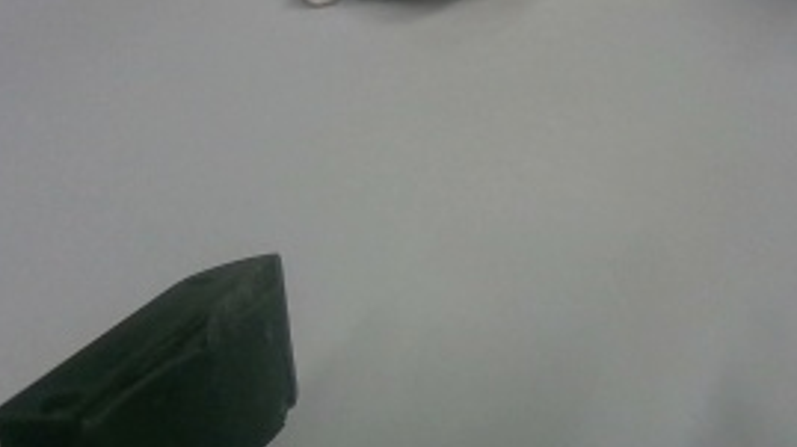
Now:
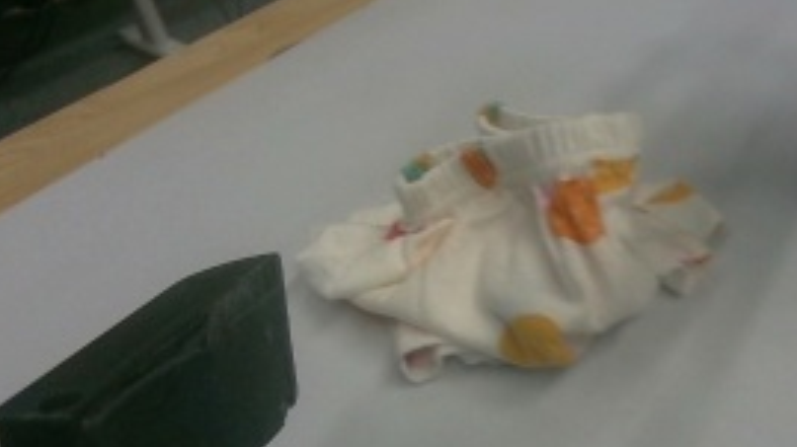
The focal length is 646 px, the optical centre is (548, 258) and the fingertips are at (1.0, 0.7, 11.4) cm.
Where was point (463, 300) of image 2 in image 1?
out of view
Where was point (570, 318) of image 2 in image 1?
out of view
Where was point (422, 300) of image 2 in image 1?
out of view
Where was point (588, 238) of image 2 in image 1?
out of view
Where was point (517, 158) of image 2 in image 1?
out of view
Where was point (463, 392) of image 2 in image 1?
[354, 12]
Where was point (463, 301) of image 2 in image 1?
out of view
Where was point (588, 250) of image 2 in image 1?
out of view
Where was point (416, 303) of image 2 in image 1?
out of view
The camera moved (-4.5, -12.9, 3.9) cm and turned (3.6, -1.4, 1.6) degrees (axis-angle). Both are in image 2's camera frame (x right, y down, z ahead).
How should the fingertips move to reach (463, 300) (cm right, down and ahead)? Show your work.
Same point in image 1: out of view, so can't triangulate
Estimated depth ≈ 22.6 cm
Right of the camera = (x − centre x) × depth / focal length = (463 − 548) × 22.6 / 646 = -3.0 cm
Down from the camera = (y − centre y) × depth / focal length = (300 − 258) × 22.6 / 646 = 1.5 cm
Offset = (right, down, depth) − fingertips = (-3.0, 1.5, 22.6) − (1.0, 0.7, 11.4) = (-4.0, 0.8, 11.2) cm
If I closed now, would that point be between the fingertips? no
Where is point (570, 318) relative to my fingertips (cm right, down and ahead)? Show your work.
Same point in image 1: out of view, so can't triangulate
Estimated depth ≈ 21.0 cm
Right of the camera = (x − centre x) × depth / focal length = (570 − 548) × 21.0 / 646 = 0.7 cm
Down from the camera = (y − centre y) × depth / focal length = (318 − 258) × 21.0 / 646 = 2.0 cm
Offset = (right, down, depth) − fingertips = (0.7, 2.0, 21.0) − (1.0, 0.7, 11.4) = (-0.3, 1.3, 9.6) cm
If I closed now, would that point be between the fingertips? no
